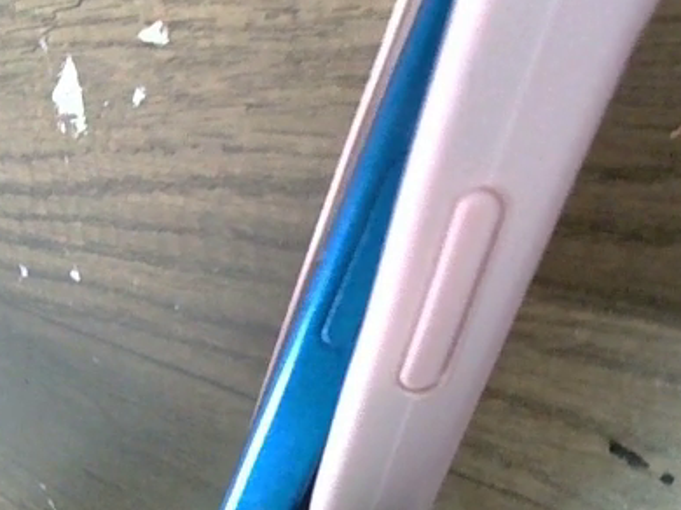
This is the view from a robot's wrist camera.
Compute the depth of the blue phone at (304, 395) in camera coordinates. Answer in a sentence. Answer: The camera is separated from the blue phone at (304, 395) by 2.7 inches.
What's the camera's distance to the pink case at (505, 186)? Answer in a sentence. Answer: The pink case at (505, 186) has a depth from the camera of 2.1 inches.
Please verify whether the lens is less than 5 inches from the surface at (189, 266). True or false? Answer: false
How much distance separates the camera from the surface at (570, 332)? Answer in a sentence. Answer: The camera depth at the surface at (570, 332) is 4.8 inches.
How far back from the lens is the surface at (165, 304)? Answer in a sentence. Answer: From the viewpoint of this photo, the surface at (165, 304) is 7.7 inches away.
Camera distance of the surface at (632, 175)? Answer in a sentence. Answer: The range from the camera to the surface at (632, 175) is 4.2 inches.
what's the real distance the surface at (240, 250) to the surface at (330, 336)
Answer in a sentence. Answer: The vector from the surface at (240, 250) to the surface at (330, 336) has a length of 4.1 inches.
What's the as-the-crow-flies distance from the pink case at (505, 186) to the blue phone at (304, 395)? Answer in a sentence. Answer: The pink case at (505, 186) and the blue phone at (304, 395) are 1.2 inches apart.
